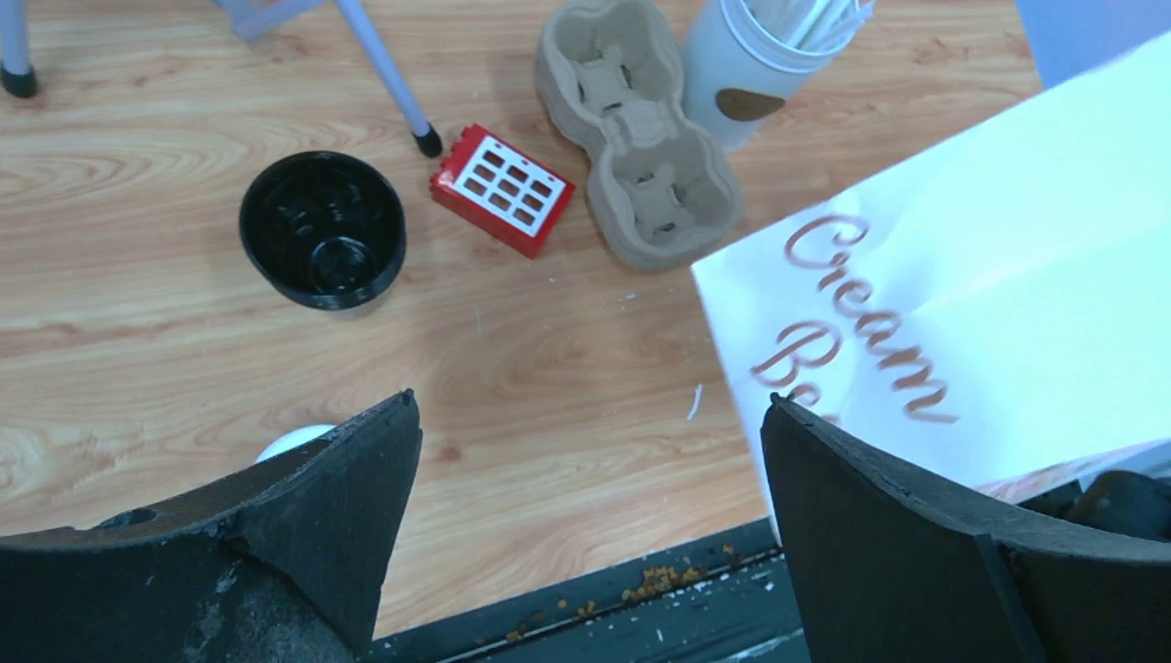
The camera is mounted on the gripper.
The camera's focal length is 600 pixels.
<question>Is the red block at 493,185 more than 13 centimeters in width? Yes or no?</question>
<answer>No.</answer>
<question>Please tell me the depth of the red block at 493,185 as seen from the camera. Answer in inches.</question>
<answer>18.4 inches.</answer>
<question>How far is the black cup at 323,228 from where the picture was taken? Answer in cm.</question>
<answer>41.3 centimeters.</answer>
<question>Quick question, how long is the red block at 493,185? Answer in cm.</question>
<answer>9.8 centimeters.</answer>
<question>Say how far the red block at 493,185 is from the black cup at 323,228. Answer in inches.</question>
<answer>5.1 inches.</answer>
